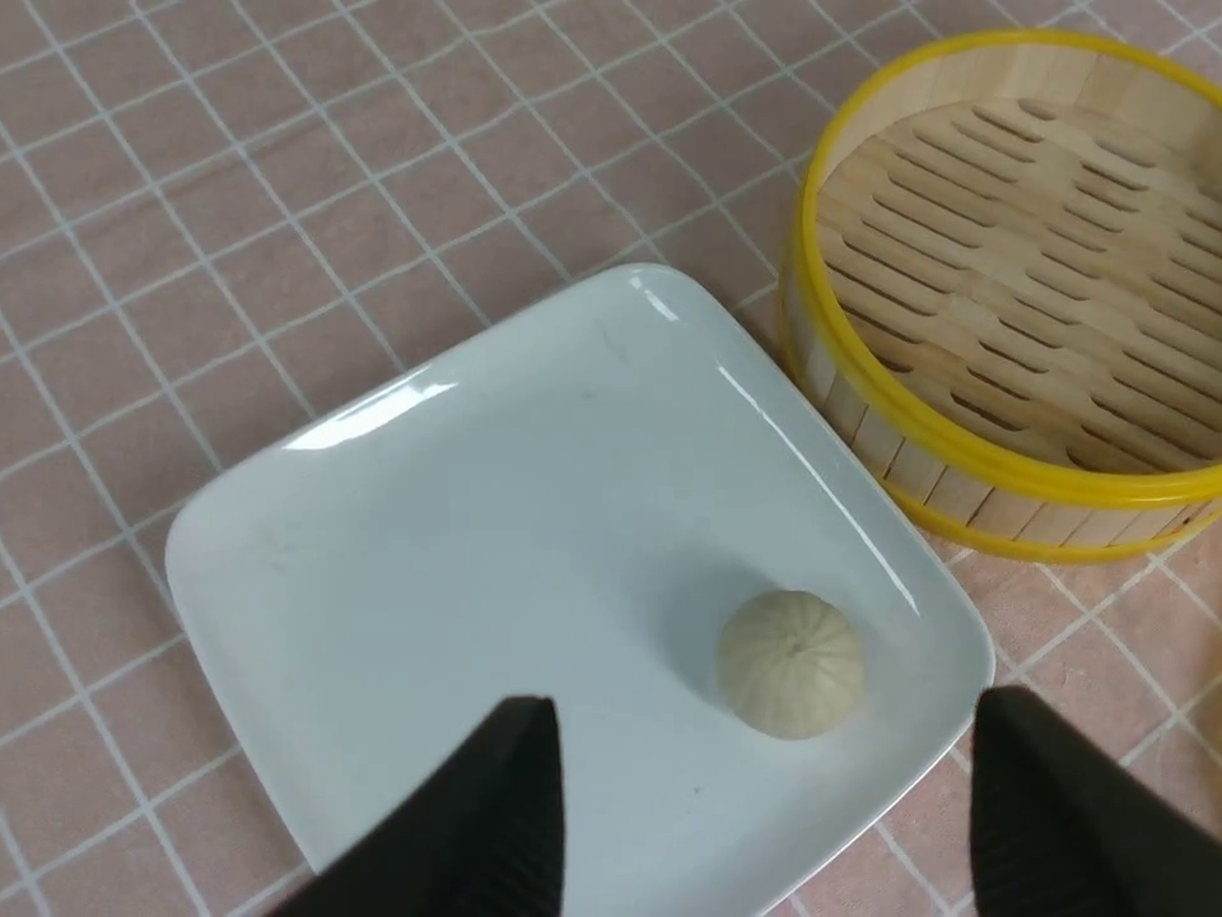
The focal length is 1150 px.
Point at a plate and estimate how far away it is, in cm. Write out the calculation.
Location: (504, 536)
Edge pixels: (278, 809), (874, 482)
Span in pixels = √((874 − 278)² + (809 − 482)²) = 680 px
Real span ≈ 24.6 cm
Depth = focal length × real span ÷ span in pixels = 1150 × 24.6 ÷ 680 = 41.6 cm
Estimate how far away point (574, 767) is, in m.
0.413
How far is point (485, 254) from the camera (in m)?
0.516
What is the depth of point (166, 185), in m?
0.520
